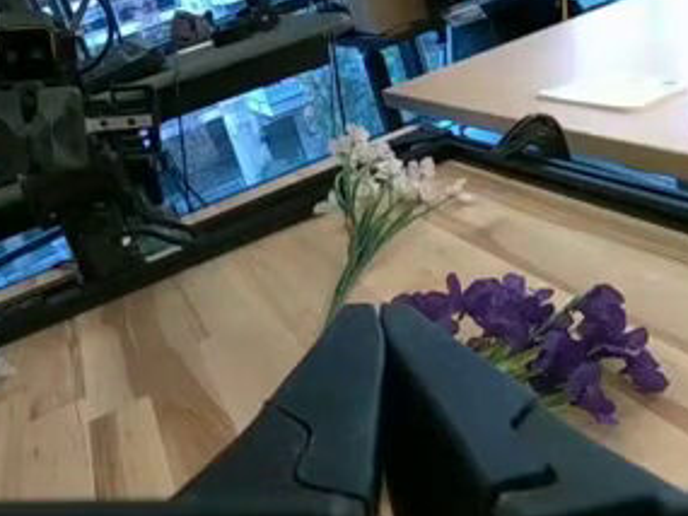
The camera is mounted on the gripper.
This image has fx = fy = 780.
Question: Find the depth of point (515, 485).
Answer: 6.2 centimetres

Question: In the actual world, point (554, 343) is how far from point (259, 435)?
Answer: 34.7 centimetres

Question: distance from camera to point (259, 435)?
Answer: 6.9 centimetres

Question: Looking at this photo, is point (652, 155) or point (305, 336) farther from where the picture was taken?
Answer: point (652, 155)

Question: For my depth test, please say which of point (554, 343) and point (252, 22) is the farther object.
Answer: point (252, 22)

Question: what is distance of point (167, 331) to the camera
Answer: 63.5 centimetres

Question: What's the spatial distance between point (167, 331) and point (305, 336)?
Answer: 13.7 centimetres

